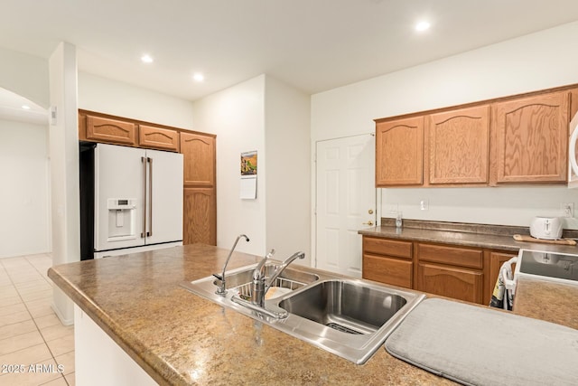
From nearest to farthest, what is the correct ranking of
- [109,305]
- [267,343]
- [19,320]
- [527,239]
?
[267,343], [109,305], [527,239], [19,320]

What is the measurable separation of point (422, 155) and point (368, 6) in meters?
1.52

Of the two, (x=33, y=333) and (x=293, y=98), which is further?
(x=293, y=98)

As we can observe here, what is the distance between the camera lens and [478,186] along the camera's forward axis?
267 centimetres

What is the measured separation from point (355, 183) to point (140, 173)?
2.62 m

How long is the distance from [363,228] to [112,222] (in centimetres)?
290

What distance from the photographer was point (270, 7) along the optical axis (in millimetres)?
2283

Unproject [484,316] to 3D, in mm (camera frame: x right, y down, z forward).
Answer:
(607, 384, 871)

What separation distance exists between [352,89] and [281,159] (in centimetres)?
137

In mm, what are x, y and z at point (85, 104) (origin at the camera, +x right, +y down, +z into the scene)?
(-2525, -1097, 3477)

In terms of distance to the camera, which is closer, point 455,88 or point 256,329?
point 256,329

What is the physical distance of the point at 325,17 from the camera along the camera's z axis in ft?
7.91

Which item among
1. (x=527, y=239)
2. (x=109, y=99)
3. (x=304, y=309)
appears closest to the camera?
(x=304, y=309)

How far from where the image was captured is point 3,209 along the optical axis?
5.50m

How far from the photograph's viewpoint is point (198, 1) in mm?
2193

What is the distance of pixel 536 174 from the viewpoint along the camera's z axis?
238cm

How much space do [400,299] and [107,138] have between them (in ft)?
10.9

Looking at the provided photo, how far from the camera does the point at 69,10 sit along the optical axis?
7.50 feet

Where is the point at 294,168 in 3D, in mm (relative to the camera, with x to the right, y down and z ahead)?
(83, -344, 3959)

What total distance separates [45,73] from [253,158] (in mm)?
2476

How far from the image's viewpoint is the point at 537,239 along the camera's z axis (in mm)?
2420

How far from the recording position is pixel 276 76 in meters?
3.61

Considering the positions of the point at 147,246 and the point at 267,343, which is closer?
the point at 267,343
